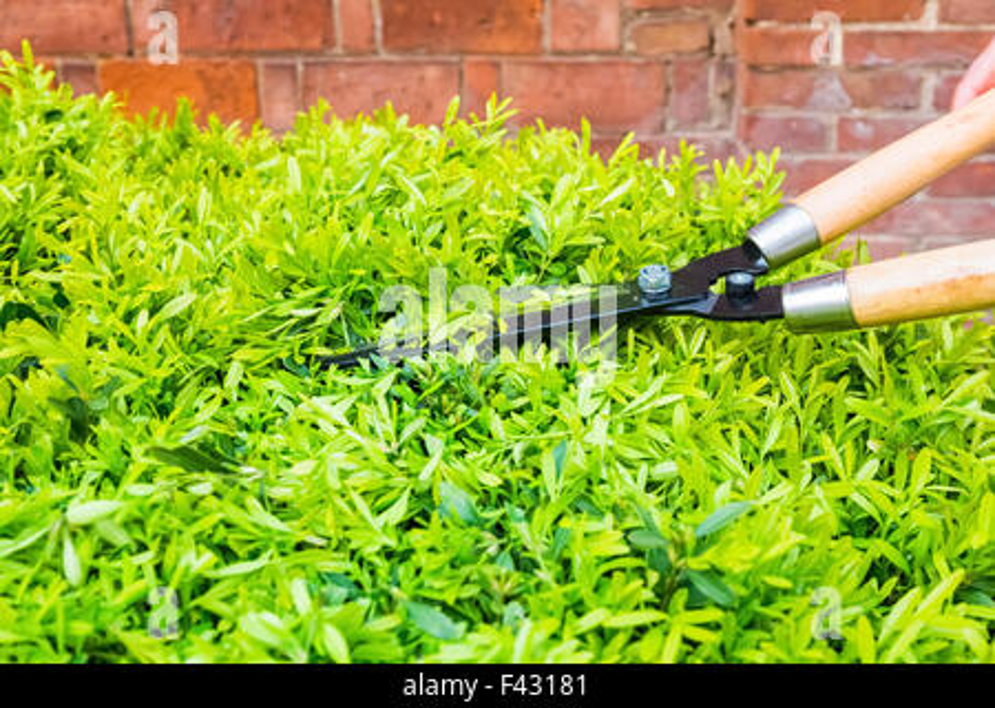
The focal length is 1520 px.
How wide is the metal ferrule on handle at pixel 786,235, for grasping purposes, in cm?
3 cm

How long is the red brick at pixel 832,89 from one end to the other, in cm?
20 cm

